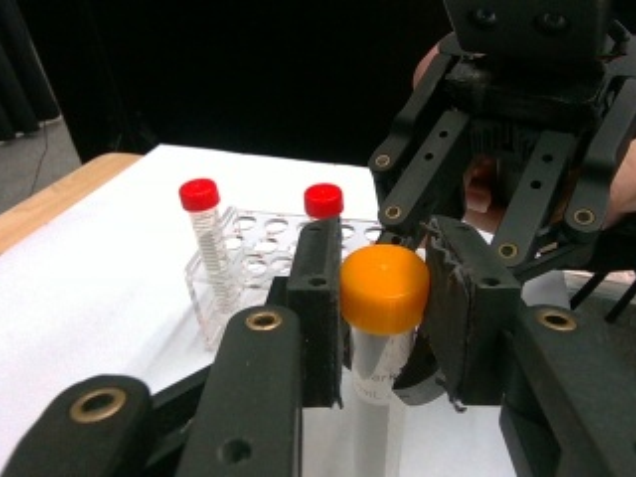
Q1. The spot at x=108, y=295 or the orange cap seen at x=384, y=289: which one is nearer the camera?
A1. The orange cap seen at x=384, y=289.

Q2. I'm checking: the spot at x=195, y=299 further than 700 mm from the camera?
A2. No.

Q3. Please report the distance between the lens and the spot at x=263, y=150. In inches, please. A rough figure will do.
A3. 49 in.

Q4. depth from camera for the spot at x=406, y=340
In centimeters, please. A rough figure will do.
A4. 10 cm.

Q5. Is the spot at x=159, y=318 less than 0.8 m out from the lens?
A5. Yes.

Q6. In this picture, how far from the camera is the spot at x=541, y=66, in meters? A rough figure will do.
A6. 0.14 m.

